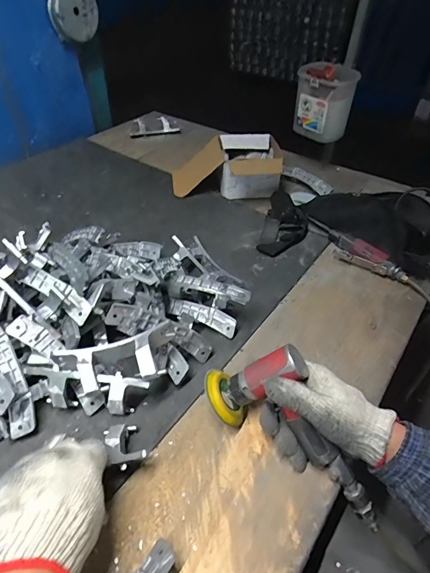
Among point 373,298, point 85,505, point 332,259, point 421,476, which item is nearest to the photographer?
point 85,505

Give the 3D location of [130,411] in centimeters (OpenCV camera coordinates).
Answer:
(-11.0, 16.2, 47.3)

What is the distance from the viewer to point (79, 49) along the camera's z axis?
103.9 centimetres

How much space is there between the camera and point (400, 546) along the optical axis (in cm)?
44.8

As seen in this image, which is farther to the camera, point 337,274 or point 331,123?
point 331,123

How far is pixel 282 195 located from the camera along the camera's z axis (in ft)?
2.831

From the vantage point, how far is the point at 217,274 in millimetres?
648

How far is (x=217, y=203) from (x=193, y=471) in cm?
58.6

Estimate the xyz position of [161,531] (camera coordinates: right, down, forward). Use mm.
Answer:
(-56, 255, 381)

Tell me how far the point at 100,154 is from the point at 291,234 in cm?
61.2

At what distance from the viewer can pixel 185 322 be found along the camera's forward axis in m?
0.546

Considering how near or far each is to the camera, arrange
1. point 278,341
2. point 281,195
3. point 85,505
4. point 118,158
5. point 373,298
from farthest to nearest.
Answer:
point 118,158
point 281,195
point 373,298
point 278,341
point 85,505

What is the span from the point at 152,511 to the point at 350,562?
0.246 m

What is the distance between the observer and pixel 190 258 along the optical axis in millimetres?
638

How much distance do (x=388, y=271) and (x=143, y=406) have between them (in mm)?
472

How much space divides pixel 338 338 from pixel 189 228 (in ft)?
1.209

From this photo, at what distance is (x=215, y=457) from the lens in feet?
1.426

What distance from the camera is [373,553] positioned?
0.430m

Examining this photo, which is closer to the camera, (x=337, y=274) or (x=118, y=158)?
(x=337, y=274)

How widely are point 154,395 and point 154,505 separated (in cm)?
13.2

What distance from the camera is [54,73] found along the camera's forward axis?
3.298 feet

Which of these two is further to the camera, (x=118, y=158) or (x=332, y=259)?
(x=118, y=158)

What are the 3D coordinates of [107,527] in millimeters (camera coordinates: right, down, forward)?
(-111, 250, 379)
